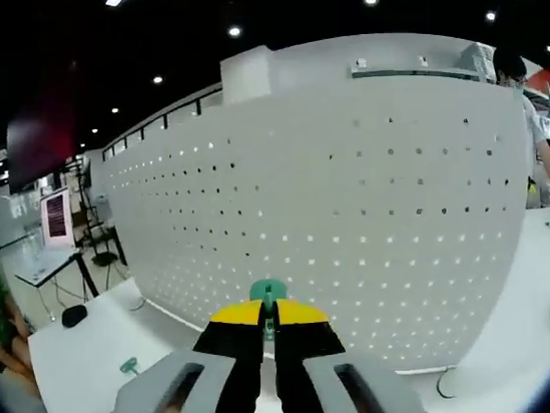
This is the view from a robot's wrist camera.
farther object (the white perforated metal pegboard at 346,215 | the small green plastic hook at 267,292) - The white perforated metal pegboard.
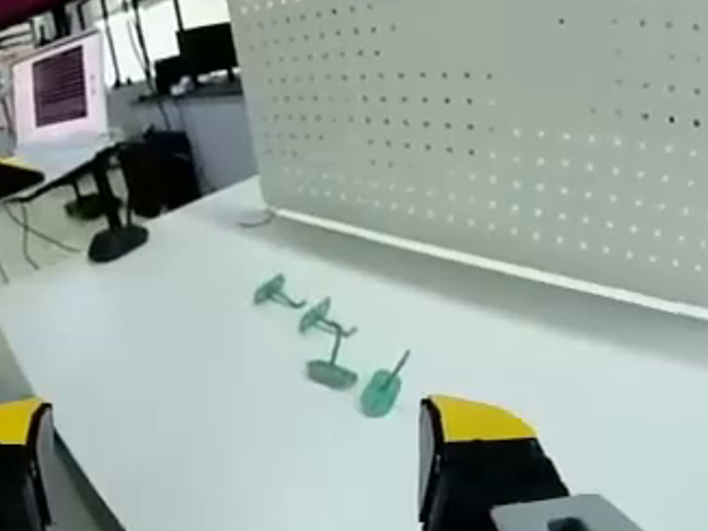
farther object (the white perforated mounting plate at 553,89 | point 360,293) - Point 360,293.
